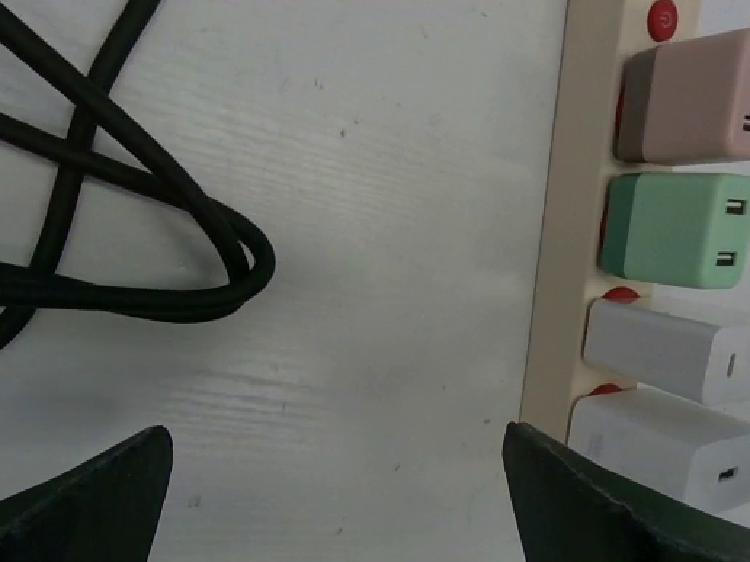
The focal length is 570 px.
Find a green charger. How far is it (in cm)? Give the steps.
Location: (678, 227)
Edge pixels: (671, 283), (686, 174)
Apparent size = √((686 − 671)² + (283 − 174)²) = 110 px
Physical size ≈ 3.8 cm
Depth = focal length × physical size ÷ apparent size = 570 × 3.8 ÷ 110 = 19.7 cm
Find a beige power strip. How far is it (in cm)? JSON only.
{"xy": [608, 13], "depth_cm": 21.6}
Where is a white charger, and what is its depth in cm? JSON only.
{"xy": [711, 355], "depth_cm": 19.1}
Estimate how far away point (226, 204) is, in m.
0.186
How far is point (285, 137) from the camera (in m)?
0.190
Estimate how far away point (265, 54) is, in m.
0.180
